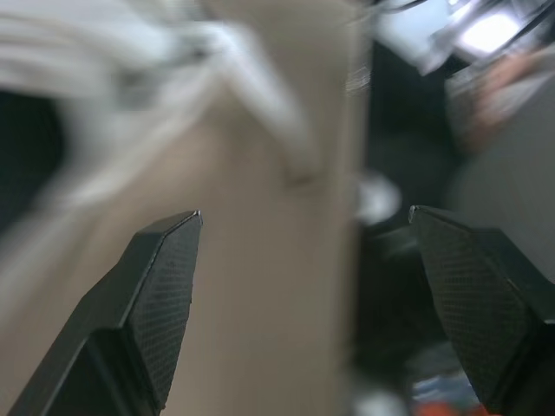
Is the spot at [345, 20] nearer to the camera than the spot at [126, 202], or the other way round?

The spot at [126, 202] is closer to the camera.

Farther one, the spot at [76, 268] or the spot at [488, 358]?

The more distant is the spot at [76, 268].

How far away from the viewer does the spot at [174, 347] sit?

78mm, roughly.

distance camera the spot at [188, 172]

It's about 175mm away.

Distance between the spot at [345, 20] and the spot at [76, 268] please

Somewhere around 325mm.

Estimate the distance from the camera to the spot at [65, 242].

Its depth is about 134mm.

